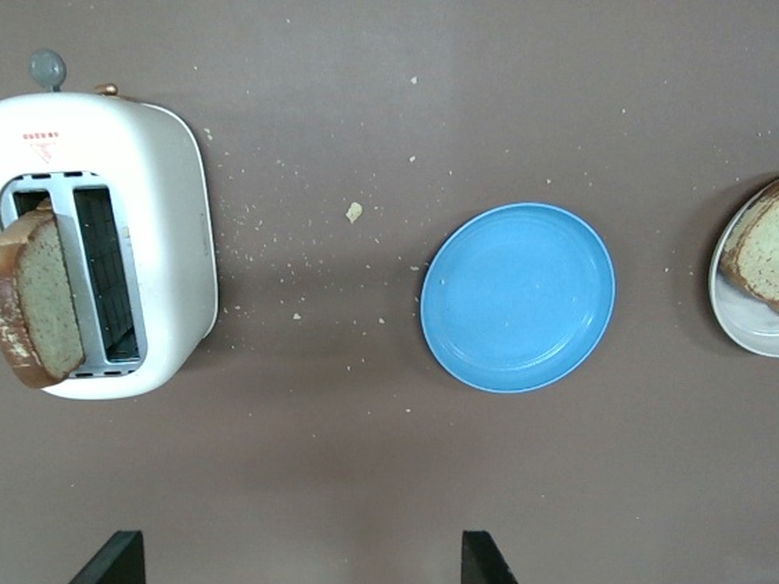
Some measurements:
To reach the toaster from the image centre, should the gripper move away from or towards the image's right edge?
away from
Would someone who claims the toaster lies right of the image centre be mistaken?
yes
